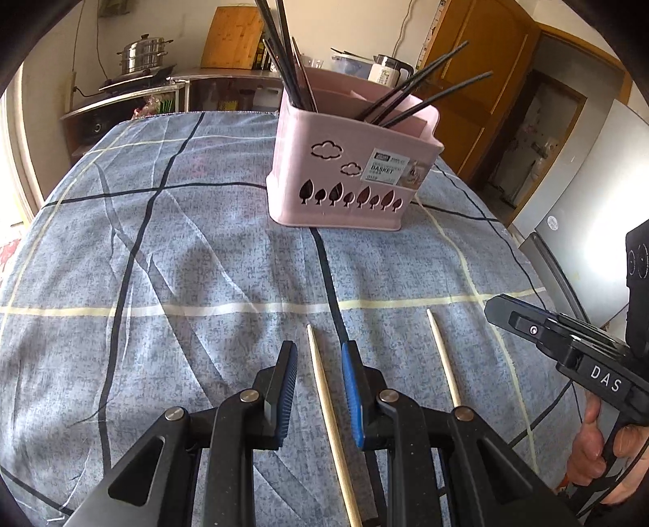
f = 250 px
From the viewpoint of this photo, the pink basket at pixel (349, 162) is 19cm away.
The Euclidean distance from the spot at pixel (117, 335) to the black chopsticks at pixel (432, 100) measures 29cm.
From the lens, the spot at pixel (453, 168) is about 150cm away.
Looking at the spot at pixel (447, 374) and the spot at pixel (117, 335), the one further back is the spot at pixel (447, 374).
From the lens, the black chopsticks at pixel (432, 100) is about 14cm away.
From the lens, the spot at pixel (340, 302) is about 19cm away.
